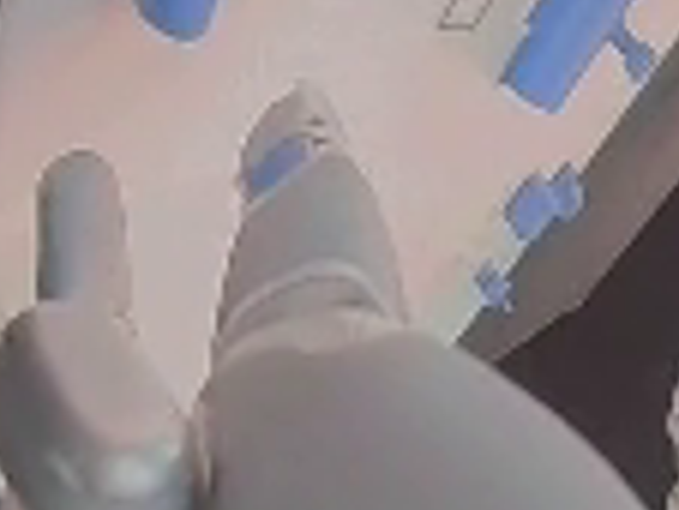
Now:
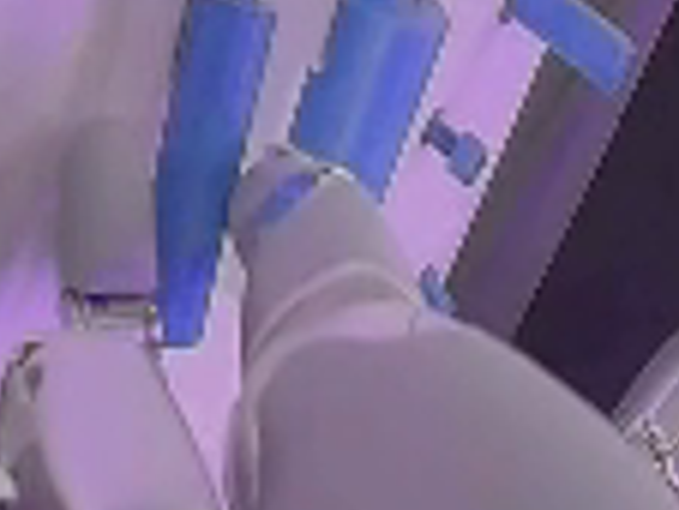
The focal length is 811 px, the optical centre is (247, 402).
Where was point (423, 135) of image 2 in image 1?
[612, 31]
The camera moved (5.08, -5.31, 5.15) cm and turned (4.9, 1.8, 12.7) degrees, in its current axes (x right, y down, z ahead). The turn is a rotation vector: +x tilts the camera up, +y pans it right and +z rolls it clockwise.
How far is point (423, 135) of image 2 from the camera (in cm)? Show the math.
Match in image 1: (612, 31)
Lens distortion: too large to triangulate
Depth ≈ 24.9 cm
